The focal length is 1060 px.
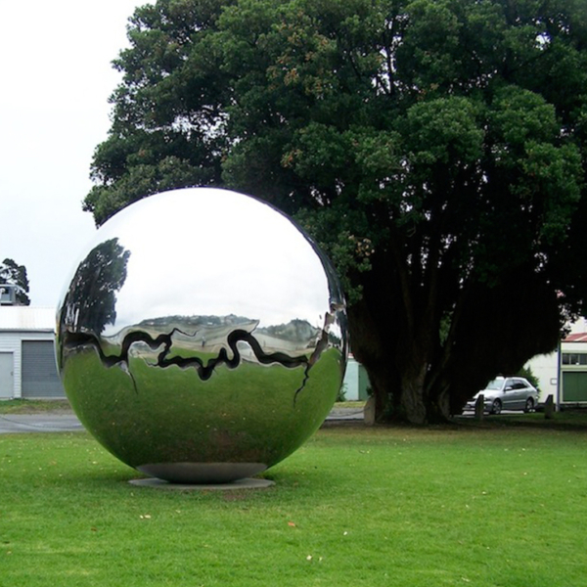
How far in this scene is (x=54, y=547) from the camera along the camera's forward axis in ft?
30.1

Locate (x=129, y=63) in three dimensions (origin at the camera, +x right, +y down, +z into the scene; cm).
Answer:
(-481, -677, 3120)

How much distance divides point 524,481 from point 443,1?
45.6 ft

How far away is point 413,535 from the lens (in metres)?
10.0

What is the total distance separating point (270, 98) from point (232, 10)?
2.54 m

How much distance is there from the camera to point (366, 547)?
30.9ft

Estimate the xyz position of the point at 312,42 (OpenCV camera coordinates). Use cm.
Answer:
(44, -581, 2459)

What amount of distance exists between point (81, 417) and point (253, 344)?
8.15 feet

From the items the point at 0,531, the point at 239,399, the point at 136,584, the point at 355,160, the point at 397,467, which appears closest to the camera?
the point at 136,584

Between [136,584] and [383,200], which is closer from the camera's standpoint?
[136,584]

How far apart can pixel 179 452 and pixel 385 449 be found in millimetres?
8983

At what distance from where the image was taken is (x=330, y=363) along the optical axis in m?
12.4

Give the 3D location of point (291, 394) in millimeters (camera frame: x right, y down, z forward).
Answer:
(-28, 1141, 11969)

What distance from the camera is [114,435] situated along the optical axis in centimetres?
1216

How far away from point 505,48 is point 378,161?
456 cm

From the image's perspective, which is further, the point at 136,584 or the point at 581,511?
the point at 581,511

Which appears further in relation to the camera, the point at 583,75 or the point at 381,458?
the point at 583,75

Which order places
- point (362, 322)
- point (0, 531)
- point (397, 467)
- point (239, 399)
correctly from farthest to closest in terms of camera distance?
point (362, 322) → point (397, 467) → point (239, 399) → point (0, 531)

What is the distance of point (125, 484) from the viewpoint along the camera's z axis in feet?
43.1

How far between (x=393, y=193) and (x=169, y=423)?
13.2 meters

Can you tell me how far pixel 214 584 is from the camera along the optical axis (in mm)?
7949

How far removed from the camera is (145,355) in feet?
37.8

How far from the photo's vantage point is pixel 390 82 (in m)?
26.4
